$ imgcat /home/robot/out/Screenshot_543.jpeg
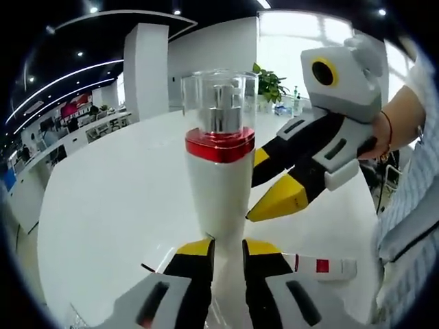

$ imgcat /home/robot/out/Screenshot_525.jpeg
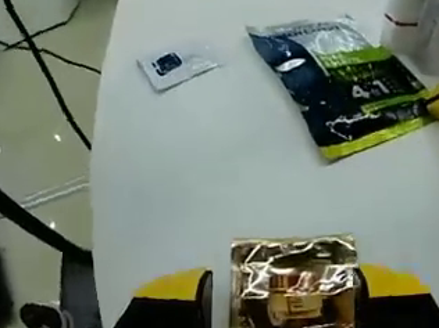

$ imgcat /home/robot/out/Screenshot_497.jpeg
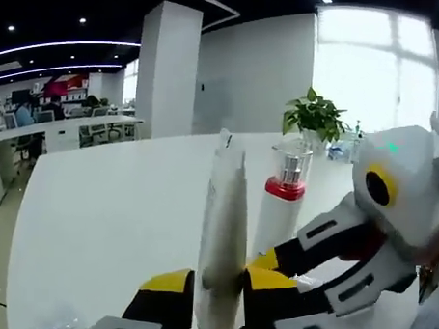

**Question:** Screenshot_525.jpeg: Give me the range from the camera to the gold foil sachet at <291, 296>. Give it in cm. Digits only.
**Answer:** 11.9

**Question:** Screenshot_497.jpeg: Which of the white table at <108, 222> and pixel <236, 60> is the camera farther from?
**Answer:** pixel <236, 60>

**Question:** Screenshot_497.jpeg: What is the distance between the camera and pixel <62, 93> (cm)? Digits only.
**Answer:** 344.0

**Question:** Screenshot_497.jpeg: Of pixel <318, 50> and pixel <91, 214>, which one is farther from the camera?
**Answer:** pixel <318, 50>

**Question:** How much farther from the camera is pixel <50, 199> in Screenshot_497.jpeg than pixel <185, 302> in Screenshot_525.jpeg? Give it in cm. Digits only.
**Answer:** 25.4

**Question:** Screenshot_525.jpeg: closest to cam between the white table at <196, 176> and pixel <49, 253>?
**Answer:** white table at <196, 176>

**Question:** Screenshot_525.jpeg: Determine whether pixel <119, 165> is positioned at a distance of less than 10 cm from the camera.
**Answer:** No.

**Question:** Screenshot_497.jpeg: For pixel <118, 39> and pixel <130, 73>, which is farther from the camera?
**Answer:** pixel <130, 73>

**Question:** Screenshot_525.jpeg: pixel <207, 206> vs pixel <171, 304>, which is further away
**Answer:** pixel <207, 206>

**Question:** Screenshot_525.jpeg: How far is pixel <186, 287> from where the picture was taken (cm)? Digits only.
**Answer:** 9.5

